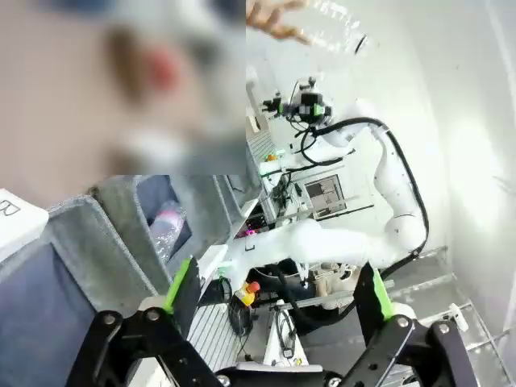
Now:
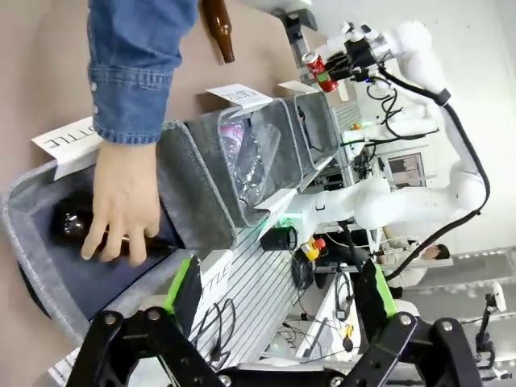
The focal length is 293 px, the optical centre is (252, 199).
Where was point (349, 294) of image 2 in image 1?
[291, 330]
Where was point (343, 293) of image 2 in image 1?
[285, 330]
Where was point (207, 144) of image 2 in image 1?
[124, 215]
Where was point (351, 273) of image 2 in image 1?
[289, 310]
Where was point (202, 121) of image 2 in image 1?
[115, 187]
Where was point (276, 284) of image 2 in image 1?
[216, 337]
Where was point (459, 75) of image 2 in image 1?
[369, 92]
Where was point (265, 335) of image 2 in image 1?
out of view
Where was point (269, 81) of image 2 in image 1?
[184, 123]
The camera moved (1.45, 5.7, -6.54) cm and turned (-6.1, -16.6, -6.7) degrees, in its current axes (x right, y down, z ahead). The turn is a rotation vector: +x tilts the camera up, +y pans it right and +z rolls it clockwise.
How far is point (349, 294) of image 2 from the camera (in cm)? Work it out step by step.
Match in image 1: (291, 330)
Lens distortion: too large to triangulate
Estimated depth ≈ 122.6 cm
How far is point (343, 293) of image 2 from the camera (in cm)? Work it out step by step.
Match in image 1: (285, 330)
Lens distortion: too large to triangulate
Estimated depth ≈ 116.3 cm
